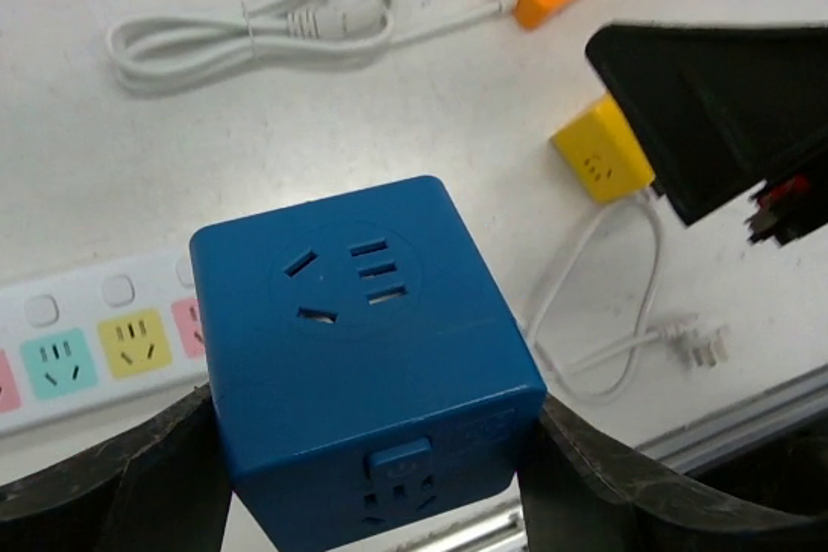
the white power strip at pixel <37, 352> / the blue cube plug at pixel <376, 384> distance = 0.298 metres
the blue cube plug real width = 0.057 metres
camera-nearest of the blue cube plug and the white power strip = The blue cube plug
